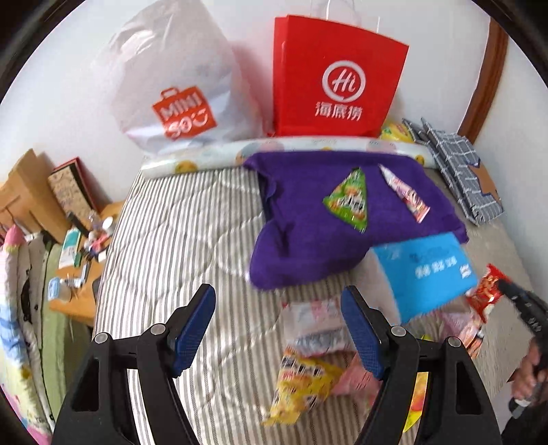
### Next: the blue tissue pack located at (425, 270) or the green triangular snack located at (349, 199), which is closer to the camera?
The blue tissue pack

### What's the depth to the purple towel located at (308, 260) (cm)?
About 21.5 centimeters

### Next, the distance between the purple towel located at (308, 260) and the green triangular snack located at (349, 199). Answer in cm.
About 11.9 centimeters

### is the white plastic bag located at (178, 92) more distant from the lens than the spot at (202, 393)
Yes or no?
Yes

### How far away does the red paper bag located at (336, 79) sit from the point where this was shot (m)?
About 0.293 meters

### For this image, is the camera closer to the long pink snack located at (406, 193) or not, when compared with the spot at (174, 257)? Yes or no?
No

